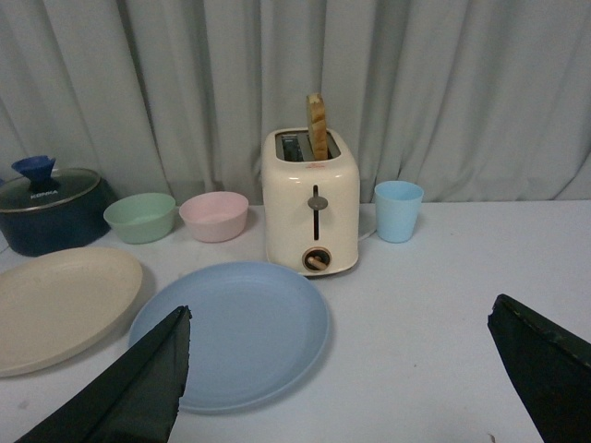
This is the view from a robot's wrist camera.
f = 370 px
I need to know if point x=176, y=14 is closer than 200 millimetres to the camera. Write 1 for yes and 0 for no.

0

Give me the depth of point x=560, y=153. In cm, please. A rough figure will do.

Point x=560, y=153 appears at a camera distance of 66 centimetres.

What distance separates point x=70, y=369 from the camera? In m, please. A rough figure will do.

Looking through the camera, point x=70, y=369 is about 0.40 metres away.

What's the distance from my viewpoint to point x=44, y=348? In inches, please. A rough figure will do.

The z-distance from the camera to point x=44, y=348 is 17 inches.

